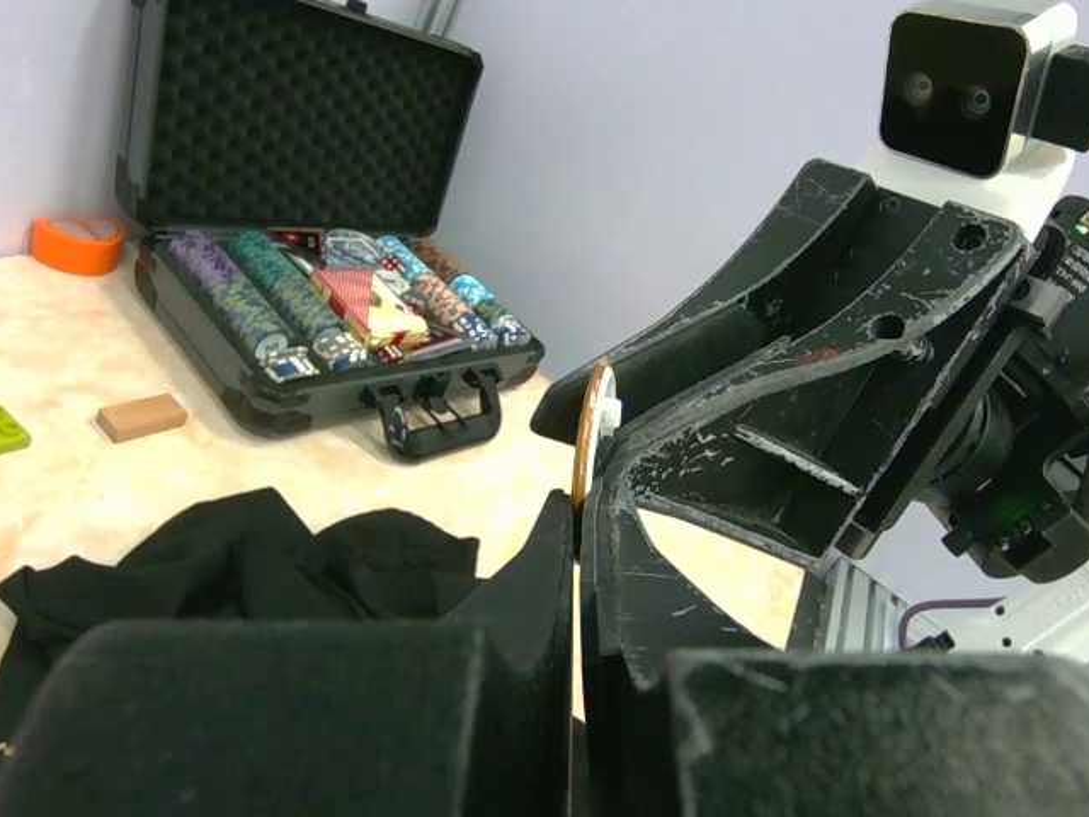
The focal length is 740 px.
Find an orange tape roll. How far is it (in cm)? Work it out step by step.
Location: (77, 242)
Edge pixels: (77, 217), (77, 274)
Apparent span = 274 - 217 = 57 px
True span ≈ 4.9 cm
Depth = focal length × true span / apparent span = 740 × 4.9 / 57 = 63.6 cm
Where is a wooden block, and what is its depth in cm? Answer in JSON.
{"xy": [140, 416], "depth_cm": 50.8}
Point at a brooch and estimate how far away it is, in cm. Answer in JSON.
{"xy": [592, 434], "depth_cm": 14.7}
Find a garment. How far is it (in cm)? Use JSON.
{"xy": [233, 564], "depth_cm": 41.0}
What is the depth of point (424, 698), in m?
0.032
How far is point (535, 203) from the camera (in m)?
0.832
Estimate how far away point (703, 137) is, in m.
0.743
